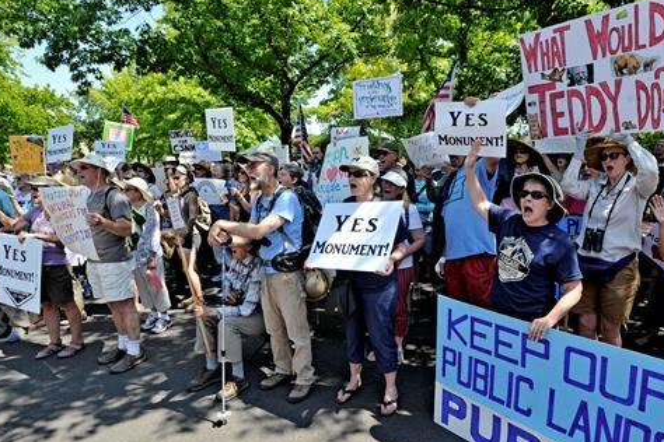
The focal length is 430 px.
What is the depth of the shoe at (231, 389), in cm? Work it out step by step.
Edges: (217, 403), (243, 379)
Real size across the view ≈ 26.6 cm
Size in the image = √((243 − 217)² + (403 − 379)²) = 35 px
Depth = focal length × real size / size in the image = 430 × 26.6 / 35 = 326.8 cm
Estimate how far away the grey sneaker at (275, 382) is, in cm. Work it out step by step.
Edges: (259, 387), (292, 375)
Real size across the view ≈ 26.9 cm
Size in the image = √((292 − 259)² + (387 − 375)²) = 35 px
Depth = focal length × real size / size in the image = 430 × 26.9 / 35 = 330.5 cm
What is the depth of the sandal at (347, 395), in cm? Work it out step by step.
Edges: (337, 403), (360, 386)
Real size across the view ≈ 21.7 cm
Size in the image = √((360 − 337)² + (403 − 386)²) = 29 px
Depth = focal length × real size / size in the image = 430 × 21.7 / 29 = 321.8 cm
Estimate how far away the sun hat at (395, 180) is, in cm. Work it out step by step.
Edges: (381, 175), (407, 186)
Real size across the view ≈ 21.8 cm
Size in the image = √((407 − 381)² + (186 − 175)²) = 28 px
Depth = focal length × real size / size in the image = 430 × 21.8 / 28 = 334.8 cm
